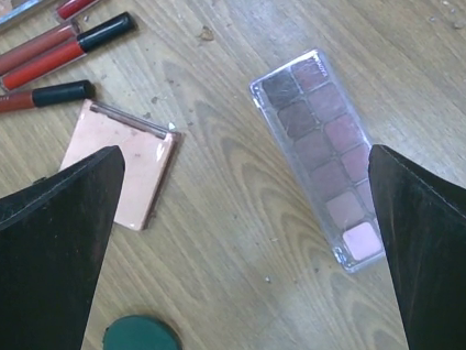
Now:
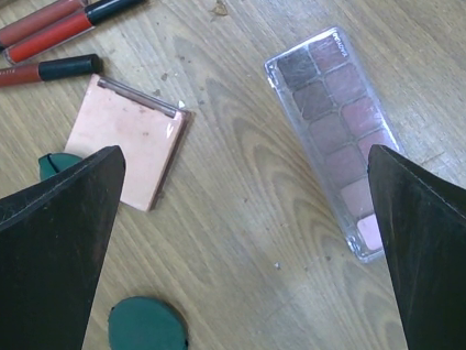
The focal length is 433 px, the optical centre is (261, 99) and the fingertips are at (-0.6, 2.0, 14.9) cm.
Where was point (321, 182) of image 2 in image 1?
[307, 196]
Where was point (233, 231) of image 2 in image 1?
[224, 247]
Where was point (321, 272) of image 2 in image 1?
[310, 284]
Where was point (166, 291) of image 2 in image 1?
[160, 309]
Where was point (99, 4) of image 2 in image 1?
[91, 33]
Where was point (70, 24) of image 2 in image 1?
[63, 52]
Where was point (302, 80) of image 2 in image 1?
[286, 100]
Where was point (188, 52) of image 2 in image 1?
[177, 76]
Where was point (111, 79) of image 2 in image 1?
[103, 104]
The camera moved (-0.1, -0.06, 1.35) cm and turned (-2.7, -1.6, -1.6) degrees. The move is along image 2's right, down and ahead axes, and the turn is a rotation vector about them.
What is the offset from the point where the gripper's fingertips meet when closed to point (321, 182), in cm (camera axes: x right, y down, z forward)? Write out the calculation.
Same point in image 1: (307, 196)
Lens distortion: small
Without the rotation = (307, 196) rotated by (2.7, 1.6, 1.6) degrees = (316, 176)
Shift in y = 176 − 182 = -6 px, too small to triangulate
Depth ≈ 25.5 cm
Right of the camera = (x − centre x) × depth / focal length = (321 − 261) × 25.5 / 433 = 3.5 cm
Down from the camera = (y − centre y) × depth / focal length = (182 − 99) × 25.5 / 433 = 4.9 cm
From the fingertips = (right, down, depth) − fingertips = (3.5, 4.9, 25.5) − (-0.6, 2.0, 14.9) = (4.1, 2.9, 10.6) cm
Would closing now pinch that exact spot? no
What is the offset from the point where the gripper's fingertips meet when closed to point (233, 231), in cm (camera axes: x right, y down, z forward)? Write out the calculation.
Same point in image 1: (224, 247)
Lens distortion: small
Without the rotation = (224, 247) rotated by (2.7, 1.6, 1.6) degrees = (233, 223)
Shift in y = 223 − 231 = -8 px, too small to triangulate
Depth ≈ 26.6 cm
Right of the camera = (x − centre x) × depth / focal length = (233 − 261) × 26.6 / 433 = -1.7 cm
Down from the camera = (y − centre y) × depth / focal length = (231 − 99) × 26.6 / 433 = 8.1 cm
From the fingertips = (right, down, depth) − fingertips = (-1.7, 8.1, 26.6) − (-0.6, 2.0, 14.9) = (-1.1, 6.1, 11.7) cm
Would closing now pinch that exact spot? no
